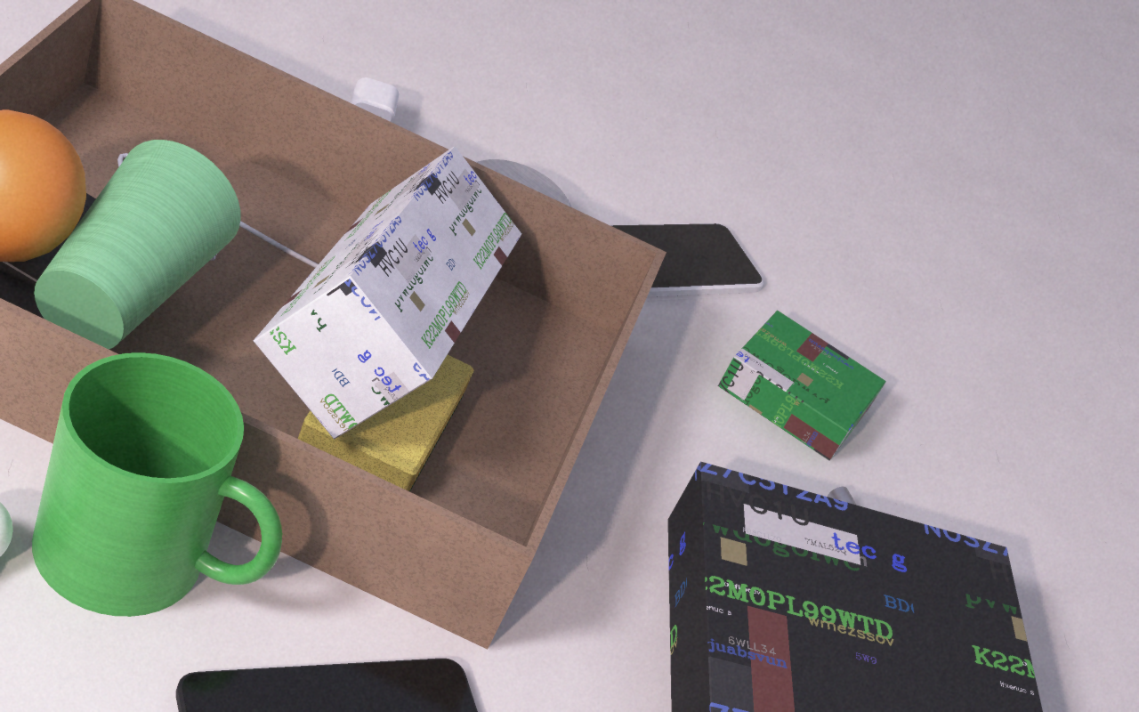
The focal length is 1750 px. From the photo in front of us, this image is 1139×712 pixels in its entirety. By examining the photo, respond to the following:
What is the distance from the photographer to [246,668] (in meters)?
0.86

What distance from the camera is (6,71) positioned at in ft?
3.35

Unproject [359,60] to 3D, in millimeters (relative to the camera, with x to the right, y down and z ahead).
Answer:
(-155, -218, 1293)

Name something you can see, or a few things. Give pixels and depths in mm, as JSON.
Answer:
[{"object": "mug", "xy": [136, 520], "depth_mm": 815}, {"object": "cup", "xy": [139, 242], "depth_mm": 929}]

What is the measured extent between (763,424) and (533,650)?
277 mm

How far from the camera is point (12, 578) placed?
0.85m

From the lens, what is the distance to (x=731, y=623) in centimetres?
92.5

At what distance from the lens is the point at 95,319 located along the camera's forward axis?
0.92 m

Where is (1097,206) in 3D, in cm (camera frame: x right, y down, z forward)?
(45.9, -13.0, 152.2)

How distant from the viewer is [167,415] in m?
0.88

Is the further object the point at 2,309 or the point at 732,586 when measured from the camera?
the point at 732,586

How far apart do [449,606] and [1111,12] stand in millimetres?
1235

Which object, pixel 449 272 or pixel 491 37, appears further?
pixel 491 37

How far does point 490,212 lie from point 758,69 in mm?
494

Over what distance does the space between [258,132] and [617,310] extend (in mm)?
261

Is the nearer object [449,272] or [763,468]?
[449,272]

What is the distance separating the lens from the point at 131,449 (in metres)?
0.90

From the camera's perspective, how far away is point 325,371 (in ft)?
3.04
